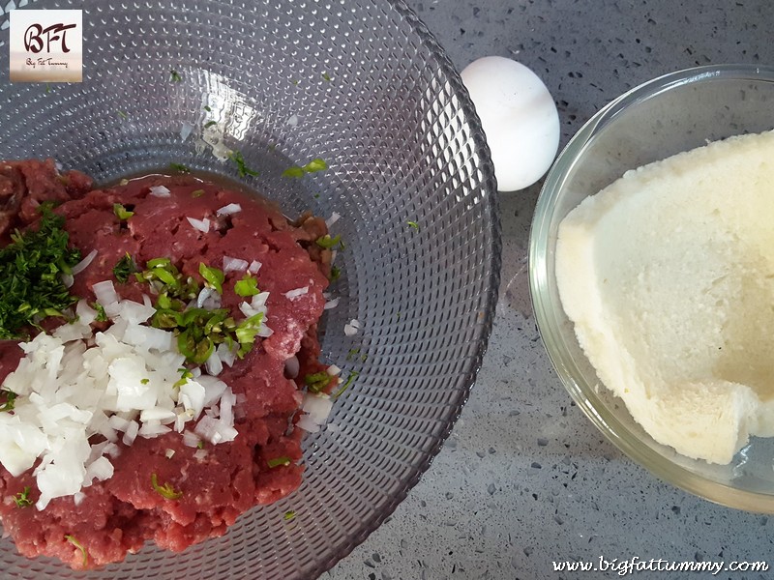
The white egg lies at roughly 14.5 in from the camera.
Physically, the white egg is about 2.1 in in length.
